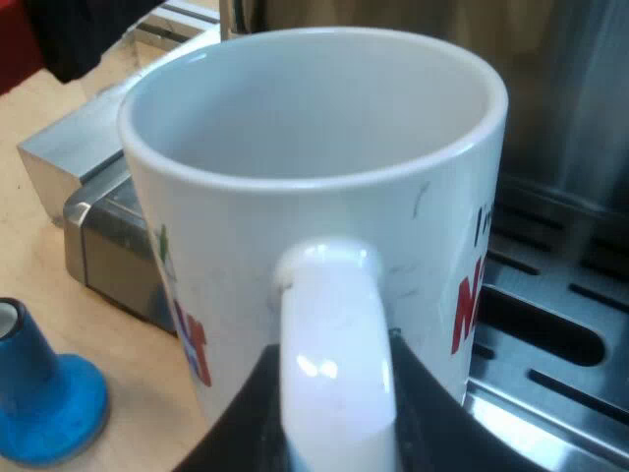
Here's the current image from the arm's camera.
The real-world distance between point (555, 193) and the wooden table located at (40, 226) is approximately 28.4 centimeters.
The range from the camera to point (320, 404) is 8.4 centimeters.
From the lens, the white handle located at (333, 364) is about 8.7 centimeters away.
Between the wooden table located at (40, 226) and the mug located at (246, 247), the one more in the foreground is the mug.
Given point (212, 324) and the blue tamper located at (43, 392), the farther one from the lens is the blue tamper located at (43, 392).
In camera coordinates, point (520, 26) has a depth of 23.9 centimeters.
